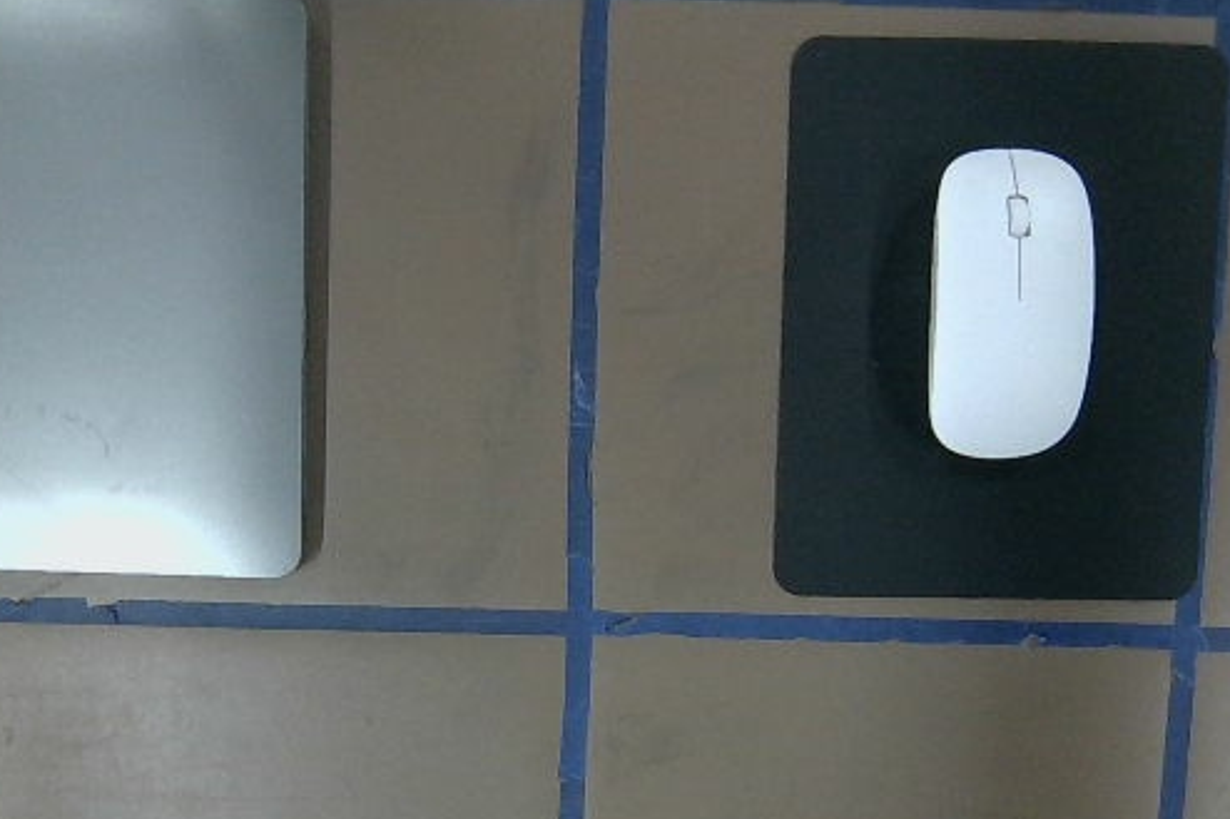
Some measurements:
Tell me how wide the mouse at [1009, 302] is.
5.8 centimetres

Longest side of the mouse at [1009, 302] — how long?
11.1 centimetres

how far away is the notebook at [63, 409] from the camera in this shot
43.2 centimetres

